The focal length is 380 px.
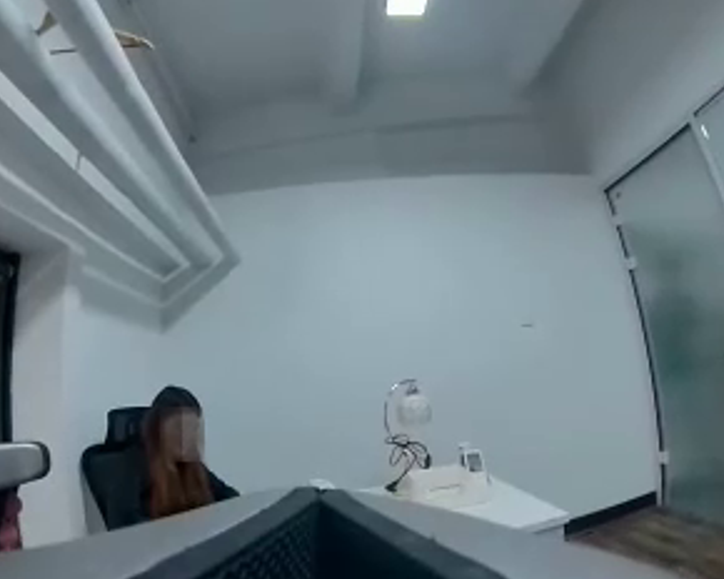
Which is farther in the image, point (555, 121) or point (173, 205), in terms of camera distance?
point (555, 121)

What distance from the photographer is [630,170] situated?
2370 millimetres

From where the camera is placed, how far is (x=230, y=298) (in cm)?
226.1

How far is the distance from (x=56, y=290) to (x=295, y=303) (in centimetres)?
134.5

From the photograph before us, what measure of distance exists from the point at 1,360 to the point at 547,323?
9.522 ft

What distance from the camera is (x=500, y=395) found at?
2.23 m

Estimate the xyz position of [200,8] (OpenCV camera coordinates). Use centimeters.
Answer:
(-91.5, -169.7, 184.2)

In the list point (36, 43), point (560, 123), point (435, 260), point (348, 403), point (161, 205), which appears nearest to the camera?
point (36, 43)

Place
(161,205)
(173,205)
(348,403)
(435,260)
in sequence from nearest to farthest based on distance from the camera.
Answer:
(161,205), (173,205), (348,403), (435,260)

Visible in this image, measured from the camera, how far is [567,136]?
288.8cm

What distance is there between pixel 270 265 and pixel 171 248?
626mm

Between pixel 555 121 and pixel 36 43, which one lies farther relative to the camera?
pixel 555 121

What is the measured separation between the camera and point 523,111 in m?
2.92

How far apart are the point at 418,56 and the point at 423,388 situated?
238.6 centimetres

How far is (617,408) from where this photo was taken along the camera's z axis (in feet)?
7.41

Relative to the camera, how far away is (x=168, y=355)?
2.14m

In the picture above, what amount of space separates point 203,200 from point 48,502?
1.39m

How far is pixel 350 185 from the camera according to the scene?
2.53 m

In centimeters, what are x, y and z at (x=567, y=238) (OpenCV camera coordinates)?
(147.1, -37.1, 255.5)

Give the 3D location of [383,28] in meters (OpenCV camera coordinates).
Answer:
(0.177, -1.791, 2.328)

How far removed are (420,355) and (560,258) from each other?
1223mm

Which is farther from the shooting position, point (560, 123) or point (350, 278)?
point (560, 123)

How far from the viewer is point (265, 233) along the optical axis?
2.39 meters
